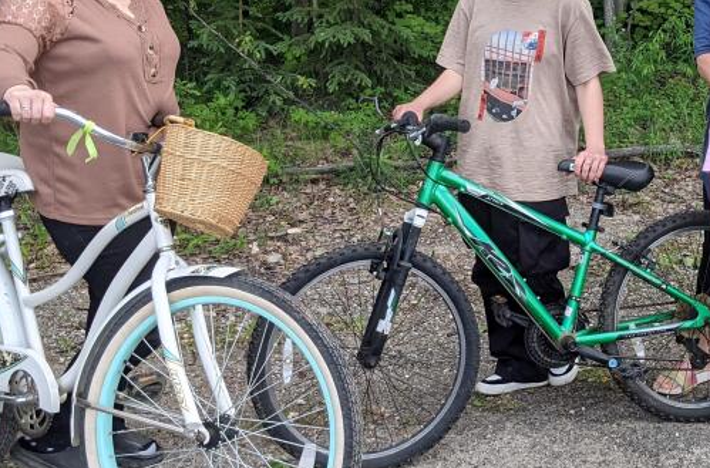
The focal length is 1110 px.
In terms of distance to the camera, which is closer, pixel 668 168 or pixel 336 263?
pixel 336 263

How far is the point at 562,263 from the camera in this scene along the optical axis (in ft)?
13.6

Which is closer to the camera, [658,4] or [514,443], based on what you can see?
[514,443]

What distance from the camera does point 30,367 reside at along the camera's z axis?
358cm

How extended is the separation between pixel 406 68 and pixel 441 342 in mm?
4740

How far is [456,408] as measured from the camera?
395 cm

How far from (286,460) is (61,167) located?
1.20 m

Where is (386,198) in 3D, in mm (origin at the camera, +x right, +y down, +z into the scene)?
(195, -221, 6910)

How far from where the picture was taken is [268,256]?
6186 mm

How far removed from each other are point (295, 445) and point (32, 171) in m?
1.21

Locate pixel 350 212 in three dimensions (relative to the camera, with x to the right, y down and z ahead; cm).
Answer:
(-2, -13, 676)

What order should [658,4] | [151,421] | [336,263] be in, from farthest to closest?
[658,4] > [336,263] > [151,421]

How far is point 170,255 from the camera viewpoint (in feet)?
10.4

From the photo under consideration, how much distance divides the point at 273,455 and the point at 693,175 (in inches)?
171

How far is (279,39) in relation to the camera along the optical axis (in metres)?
8.53

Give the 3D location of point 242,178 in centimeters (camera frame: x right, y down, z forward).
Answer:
(-30, -15, 301)

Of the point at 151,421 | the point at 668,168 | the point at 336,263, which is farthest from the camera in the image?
the point at 668,168

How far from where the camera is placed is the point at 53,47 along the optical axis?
339 centimetres

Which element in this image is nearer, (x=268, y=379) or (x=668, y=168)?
(x=268, y=379)

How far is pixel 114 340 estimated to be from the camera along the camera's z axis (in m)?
3.16

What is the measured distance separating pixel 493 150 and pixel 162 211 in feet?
4.69

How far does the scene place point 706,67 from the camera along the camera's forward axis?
3.88 metres

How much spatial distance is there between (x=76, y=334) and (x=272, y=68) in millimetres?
3495
